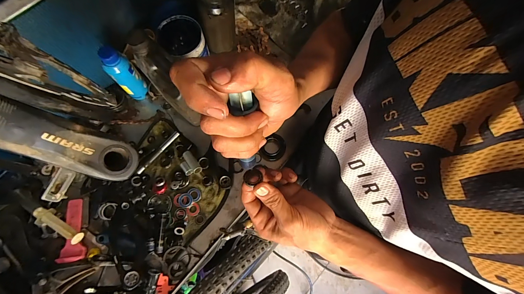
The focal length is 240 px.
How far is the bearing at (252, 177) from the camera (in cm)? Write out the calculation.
Edge pixels: (243, 177), (263, 177)
Actual span parallel to the image plane ≈ 2.4 cm
Span in the image = 263 − 243 = 20 px
Distance from the camera = focal length × actual span ÷ span in the image = 240 × 2.4 ÷ 20 = 28.8 cm
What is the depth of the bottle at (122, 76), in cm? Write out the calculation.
Edge pixels: (99, 48), (146, 94)
Actual span parallel to the image plane ≈ 14.2 cm
Span in the image = √((146 − 99)² + (94 − 48)²) = 66 px
Distance from the camera = focal length × actual span ÷ span in the image = 240 × 14.2 ÷ 66 = 51.6 cm
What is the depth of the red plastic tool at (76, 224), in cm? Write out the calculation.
Edge pixels: (82, 198), (68, 262)
Actual span parallel to the image plane ≈ 13.1 cm
Span in the image = √((82 − 68)² + (262 − 198)²) = 66 px
Distance from the camera = focal length × actual span ÷ span in the image = 240 × 13.1 ÷ 66 = 47.6 cm
